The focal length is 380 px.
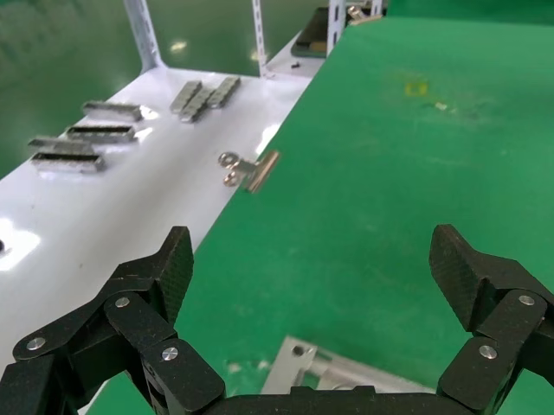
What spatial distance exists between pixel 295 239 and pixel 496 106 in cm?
35.7

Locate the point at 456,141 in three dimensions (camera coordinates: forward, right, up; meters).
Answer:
(0.456, 0.220, 0.081)

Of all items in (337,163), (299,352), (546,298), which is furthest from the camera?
(337,163)

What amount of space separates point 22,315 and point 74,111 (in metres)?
2.281

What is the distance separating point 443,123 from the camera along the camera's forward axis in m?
0.484

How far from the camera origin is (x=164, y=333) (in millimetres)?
95

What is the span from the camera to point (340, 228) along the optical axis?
0.367 meters

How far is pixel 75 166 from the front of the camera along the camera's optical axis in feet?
2.083

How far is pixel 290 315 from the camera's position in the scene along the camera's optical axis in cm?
30.5

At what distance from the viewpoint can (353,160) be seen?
44.1 cm

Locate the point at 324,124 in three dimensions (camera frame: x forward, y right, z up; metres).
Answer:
(0.496, 0.062, 0.109)

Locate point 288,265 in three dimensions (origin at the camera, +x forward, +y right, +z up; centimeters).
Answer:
(33.9, 1.1, -5.3)

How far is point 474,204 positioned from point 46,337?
0.389m

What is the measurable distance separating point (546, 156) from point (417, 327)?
288 mm

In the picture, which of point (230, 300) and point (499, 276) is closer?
point (499, 276)

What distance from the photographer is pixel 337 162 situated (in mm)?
439

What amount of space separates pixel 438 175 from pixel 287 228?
18.3 centimetres

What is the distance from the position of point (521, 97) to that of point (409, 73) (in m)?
0.160

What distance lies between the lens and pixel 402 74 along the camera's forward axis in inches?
22.82

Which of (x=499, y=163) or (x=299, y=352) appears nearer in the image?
(x=299, y=352)

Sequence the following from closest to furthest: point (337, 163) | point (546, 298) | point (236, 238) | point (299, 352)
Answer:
point (546, 298), point (299, 352), point (236, 238), point (337, 163)

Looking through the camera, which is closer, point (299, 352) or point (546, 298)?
point (546, 298)

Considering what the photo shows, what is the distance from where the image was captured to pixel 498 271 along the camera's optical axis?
0.390ft
